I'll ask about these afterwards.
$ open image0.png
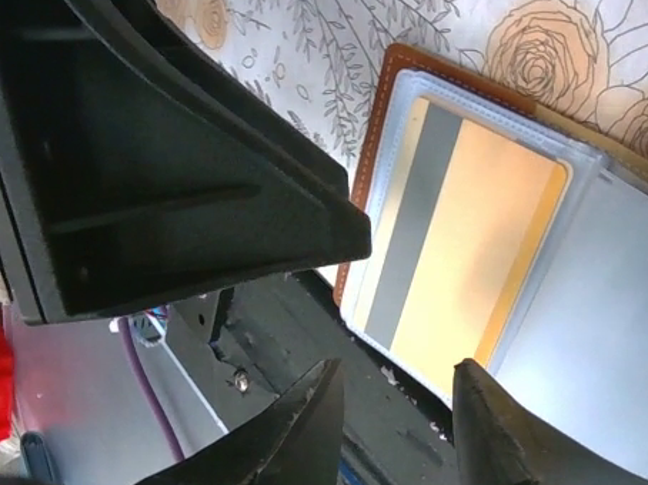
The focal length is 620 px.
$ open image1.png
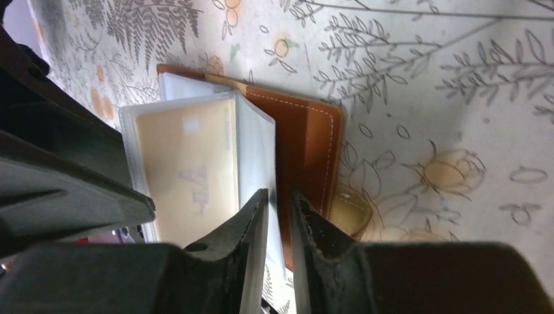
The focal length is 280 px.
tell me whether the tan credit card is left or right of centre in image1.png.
left
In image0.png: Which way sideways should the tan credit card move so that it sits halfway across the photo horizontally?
left
